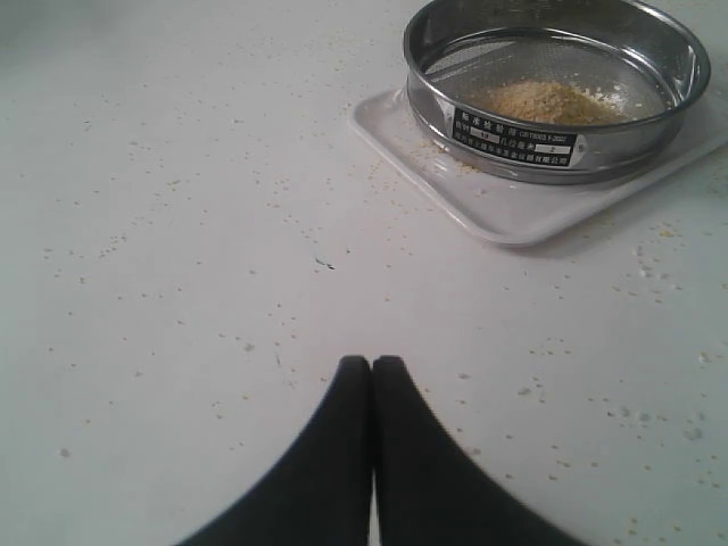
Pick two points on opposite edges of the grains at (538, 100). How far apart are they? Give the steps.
Real size ≈ 9.9 cm
Opposite edges: (472, 95), (613, 107)
Apparent size = √((613 − 472)² + (107 − 95)²) = 142 px
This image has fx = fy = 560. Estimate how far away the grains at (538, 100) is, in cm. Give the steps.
Distance = focal length × real size ÷ apparent size = 560 × 9.9 ÷ 142 = 39.0 cm
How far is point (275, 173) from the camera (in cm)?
38.4
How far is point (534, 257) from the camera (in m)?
0.32
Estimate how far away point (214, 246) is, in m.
0.33
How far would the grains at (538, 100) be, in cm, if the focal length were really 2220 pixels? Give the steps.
Distance = focal length × real size ÷ apparent size = 2220 × 9.9 ÷ 142 = 154.8 cm
